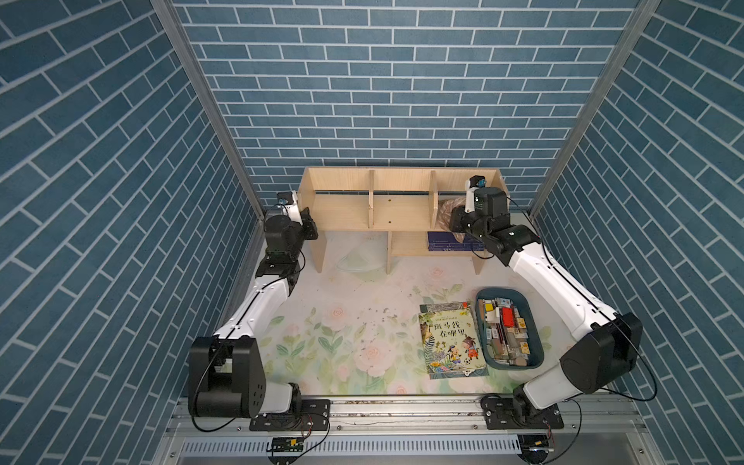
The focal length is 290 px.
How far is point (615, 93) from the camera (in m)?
0.831
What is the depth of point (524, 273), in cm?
54.6
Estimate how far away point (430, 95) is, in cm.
88.6
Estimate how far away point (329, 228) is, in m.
0.849
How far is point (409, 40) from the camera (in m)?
0.773
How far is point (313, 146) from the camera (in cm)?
102.7
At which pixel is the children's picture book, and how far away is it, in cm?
(453, 346), 86.0 cm
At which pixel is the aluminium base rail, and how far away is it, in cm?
(619, 410), 77.4 cm
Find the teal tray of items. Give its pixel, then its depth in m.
(511, 338), 0.861 m
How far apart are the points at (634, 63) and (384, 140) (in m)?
0.726
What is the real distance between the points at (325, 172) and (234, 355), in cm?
57.4
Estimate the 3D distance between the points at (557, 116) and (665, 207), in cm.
43.7
